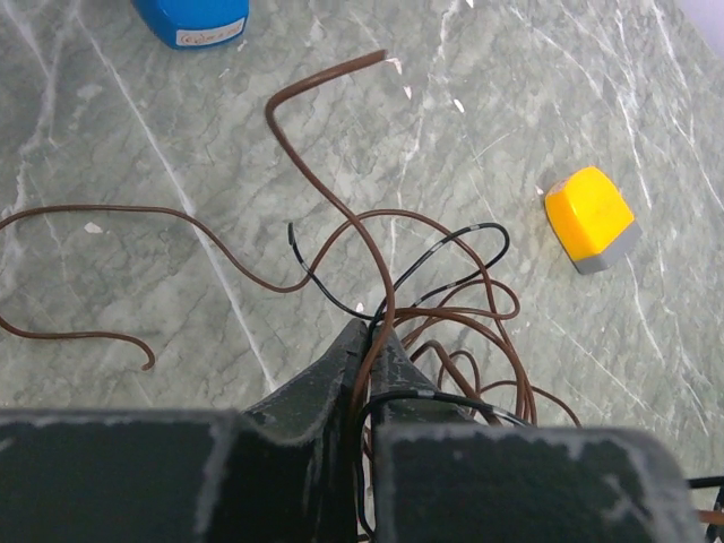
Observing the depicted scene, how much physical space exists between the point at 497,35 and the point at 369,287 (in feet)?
0.60

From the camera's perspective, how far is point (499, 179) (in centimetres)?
26.7

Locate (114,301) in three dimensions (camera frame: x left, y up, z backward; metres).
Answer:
(0.089, -0.011, -0.182)

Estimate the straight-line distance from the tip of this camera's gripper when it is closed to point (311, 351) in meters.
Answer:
0.06

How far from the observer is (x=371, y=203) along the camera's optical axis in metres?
0.23

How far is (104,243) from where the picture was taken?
0.605ft

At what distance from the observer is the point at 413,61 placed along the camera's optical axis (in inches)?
10.23

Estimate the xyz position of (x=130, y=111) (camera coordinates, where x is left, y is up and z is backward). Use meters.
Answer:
(0.091, 0.063, -0.198)

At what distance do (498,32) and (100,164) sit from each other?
9.19 inches

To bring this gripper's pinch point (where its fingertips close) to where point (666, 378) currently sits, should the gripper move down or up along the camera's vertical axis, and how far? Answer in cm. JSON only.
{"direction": "down", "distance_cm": 4.8}

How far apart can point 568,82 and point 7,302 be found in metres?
0.32

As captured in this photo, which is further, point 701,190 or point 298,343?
point 701,190

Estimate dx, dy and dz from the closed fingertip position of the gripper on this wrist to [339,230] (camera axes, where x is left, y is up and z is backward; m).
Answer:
(0.013, 0.037, -0.072)

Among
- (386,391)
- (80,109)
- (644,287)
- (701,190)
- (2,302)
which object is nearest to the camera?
(386,391)

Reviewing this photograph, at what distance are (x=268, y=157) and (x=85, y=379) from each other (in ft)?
0.37

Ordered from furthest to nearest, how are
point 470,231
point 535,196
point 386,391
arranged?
point 535,196
point 470,231
point 386,391

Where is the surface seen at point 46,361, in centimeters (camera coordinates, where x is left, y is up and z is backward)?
(10.6, -3.0, -17.0)

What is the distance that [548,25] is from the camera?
312 millimetres

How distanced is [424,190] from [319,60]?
0.08 metres

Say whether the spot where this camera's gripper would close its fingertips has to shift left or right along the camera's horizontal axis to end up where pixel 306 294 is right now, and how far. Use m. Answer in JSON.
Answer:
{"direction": "left", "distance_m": 0.027}

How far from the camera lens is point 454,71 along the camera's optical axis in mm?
270

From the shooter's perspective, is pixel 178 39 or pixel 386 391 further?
pixel 178 39

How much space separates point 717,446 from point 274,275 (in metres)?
0.30

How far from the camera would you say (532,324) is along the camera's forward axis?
25.5 centimetres

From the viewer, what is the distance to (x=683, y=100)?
359 mm

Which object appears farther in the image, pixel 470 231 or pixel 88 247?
pixel 470 231

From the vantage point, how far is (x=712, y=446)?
11.47 inches
